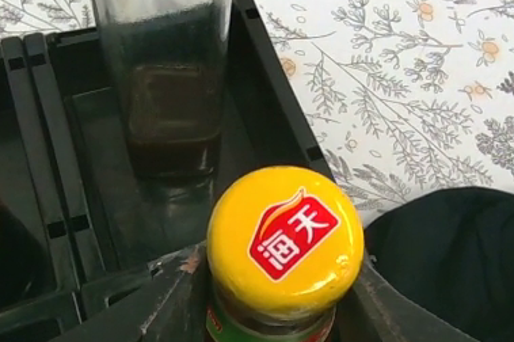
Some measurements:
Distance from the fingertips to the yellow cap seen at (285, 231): forty-four millimetres.
